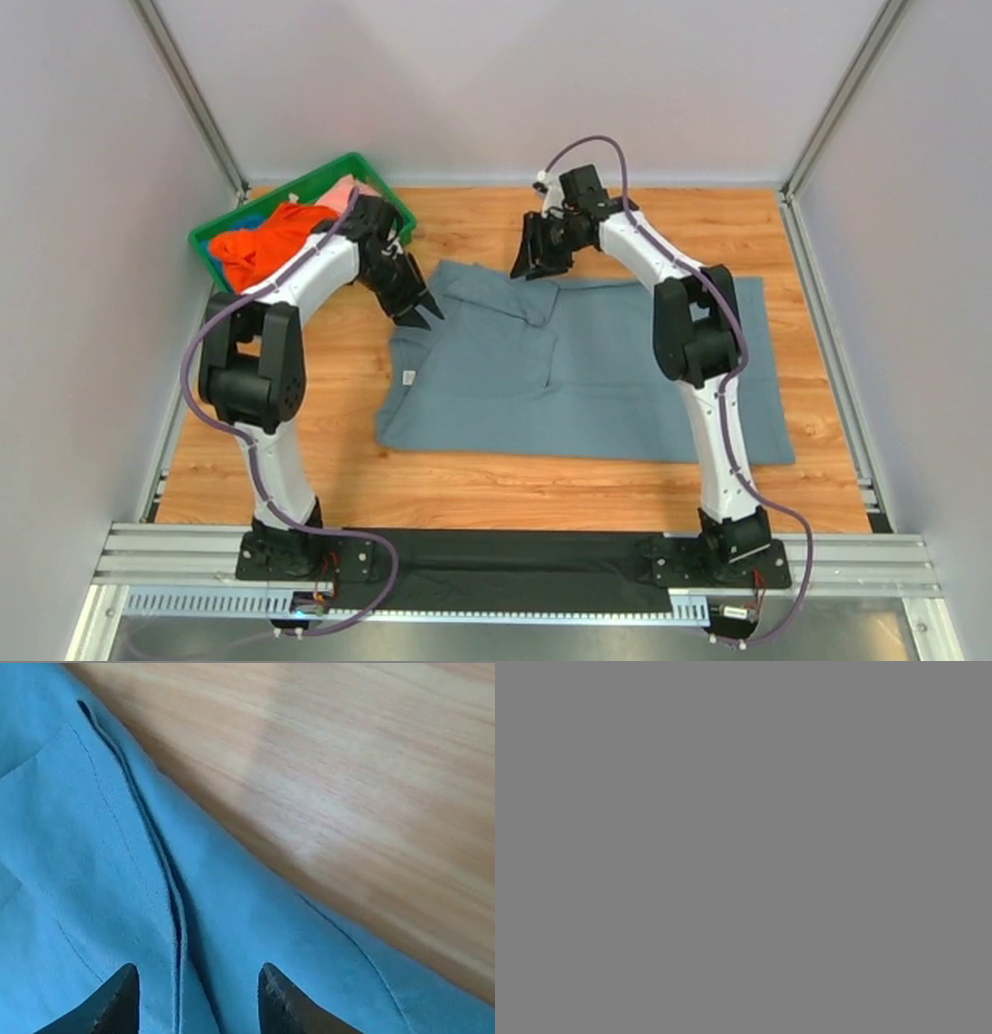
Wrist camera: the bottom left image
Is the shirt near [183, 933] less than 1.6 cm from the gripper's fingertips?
nope
